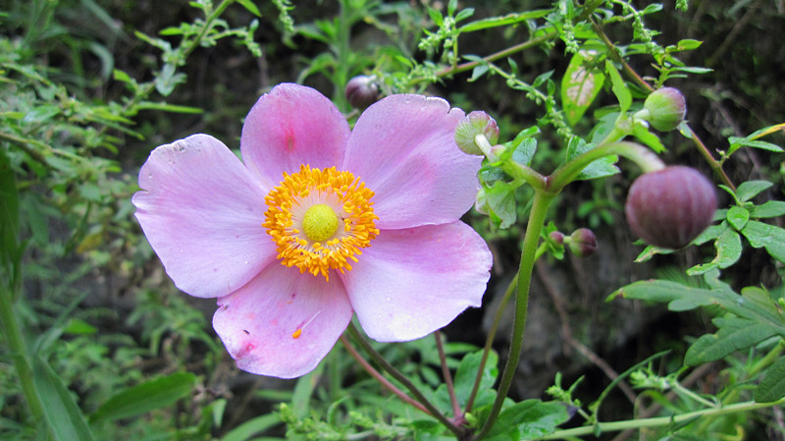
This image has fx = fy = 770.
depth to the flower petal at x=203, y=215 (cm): 14.5
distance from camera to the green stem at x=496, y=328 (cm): 14.9
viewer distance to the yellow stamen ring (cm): 15.8
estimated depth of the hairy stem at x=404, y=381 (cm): 13.9
